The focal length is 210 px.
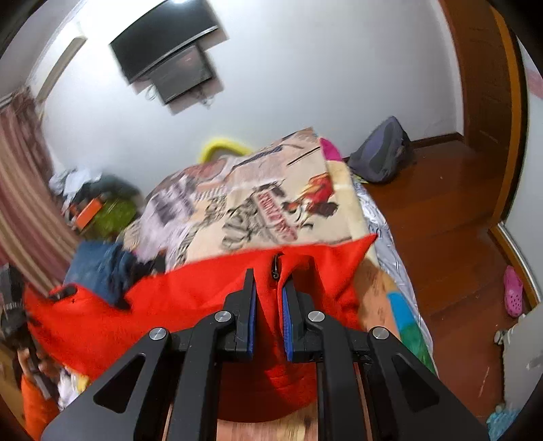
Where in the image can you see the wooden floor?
(451, 217)

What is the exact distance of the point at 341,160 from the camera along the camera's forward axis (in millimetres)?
674

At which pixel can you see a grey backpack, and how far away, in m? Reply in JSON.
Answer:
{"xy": [380, 156], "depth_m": 1.124}

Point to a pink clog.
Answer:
(512,292)

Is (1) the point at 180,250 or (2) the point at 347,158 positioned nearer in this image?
(1) the point at 180,250

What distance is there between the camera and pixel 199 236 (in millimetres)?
493

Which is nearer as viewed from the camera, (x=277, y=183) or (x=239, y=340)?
(x=239, y=340)

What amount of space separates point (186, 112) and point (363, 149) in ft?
4.054

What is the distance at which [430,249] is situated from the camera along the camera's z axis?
746 millimetres

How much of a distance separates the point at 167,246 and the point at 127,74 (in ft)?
4.317

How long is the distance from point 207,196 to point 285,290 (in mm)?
672

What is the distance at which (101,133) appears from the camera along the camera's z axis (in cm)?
122.3

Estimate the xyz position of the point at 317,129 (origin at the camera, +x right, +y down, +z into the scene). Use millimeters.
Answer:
(368, -679, 1337)

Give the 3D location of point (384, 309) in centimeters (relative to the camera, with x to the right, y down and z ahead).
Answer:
(16.8, 11.8, 24.4)

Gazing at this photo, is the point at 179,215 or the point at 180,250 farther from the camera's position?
the point at 179,215

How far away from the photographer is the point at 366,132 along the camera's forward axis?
132.4 centimetres

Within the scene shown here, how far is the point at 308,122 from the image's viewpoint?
1.305 meters

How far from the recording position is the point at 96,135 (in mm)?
1222

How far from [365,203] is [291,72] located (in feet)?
3.390

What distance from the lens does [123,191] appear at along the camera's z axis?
1472 mm
